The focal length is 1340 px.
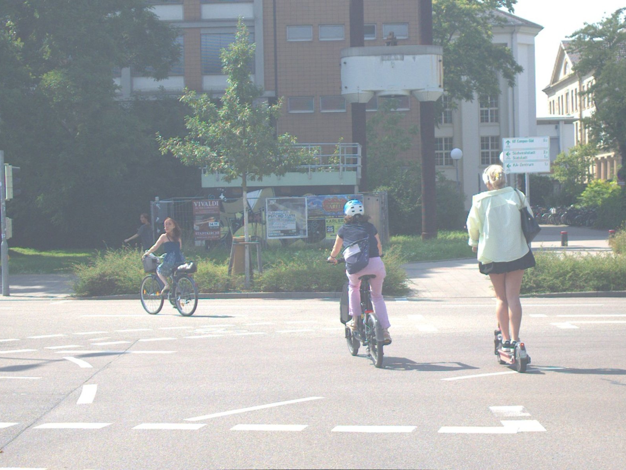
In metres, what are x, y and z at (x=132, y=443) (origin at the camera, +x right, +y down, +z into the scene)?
(-1.16, 1.33, 8.62)

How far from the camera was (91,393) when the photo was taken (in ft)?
37.3

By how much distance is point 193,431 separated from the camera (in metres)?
9.03

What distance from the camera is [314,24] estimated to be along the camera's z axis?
6862 cm

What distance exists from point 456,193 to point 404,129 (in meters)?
14.9

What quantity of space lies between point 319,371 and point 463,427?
390 cm

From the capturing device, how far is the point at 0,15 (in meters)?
40.6

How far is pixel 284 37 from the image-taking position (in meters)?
68.0

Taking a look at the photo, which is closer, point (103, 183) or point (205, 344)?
point (205, 344)

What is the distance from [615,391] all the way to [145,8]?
35117 millimetres

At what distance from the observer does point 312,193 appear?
131ft

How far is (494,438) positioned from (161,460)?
2121mm

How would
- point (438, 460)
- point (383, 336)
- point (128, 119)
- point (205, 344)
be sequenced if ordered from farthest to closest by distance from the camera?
point (128, 119)
point (205, 344)
point (383, 336)
point (438, 460)

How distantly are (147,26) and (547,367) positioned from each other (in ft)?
122

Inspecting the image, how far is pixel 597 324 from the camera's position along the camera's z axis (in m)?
18.9

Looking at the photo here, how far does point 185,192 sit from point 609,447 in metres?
41.7

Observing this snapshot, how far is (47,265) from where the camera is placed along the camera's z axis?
128 ft

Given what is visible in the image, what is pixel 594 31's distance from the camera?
66798 mm

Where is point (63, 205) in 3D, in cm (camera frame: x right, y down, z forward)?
(-949, -113, 5114)

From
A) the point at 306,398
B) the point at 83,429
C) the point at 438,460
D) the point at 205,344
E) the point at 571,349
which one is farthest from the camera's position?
the point at 205,344

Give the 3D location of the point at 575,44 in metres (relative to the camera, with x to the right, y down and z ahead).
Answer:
(13.14, -9.48, 67.05)

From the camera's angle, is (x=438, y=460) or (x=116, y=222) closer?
(x=438, y=460)

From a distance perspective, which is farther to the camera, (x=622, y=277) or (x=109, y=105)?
(x=109, y=105)
